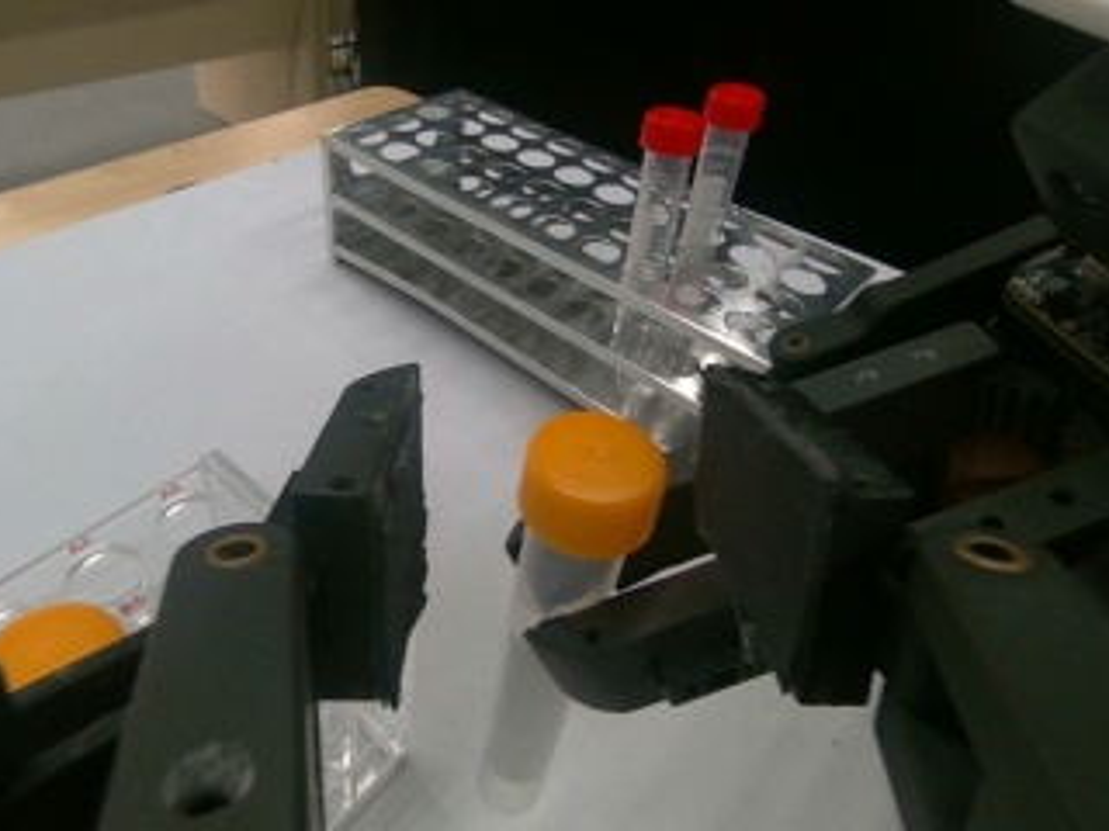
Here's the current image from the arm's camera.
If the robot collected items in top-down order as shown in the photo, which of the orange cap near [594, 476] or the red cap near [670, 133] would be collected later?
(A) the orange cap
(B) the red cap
A
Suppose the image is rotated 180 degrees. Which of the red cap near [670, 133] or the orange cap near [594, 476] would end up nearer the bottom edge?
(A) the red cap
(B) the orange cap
A
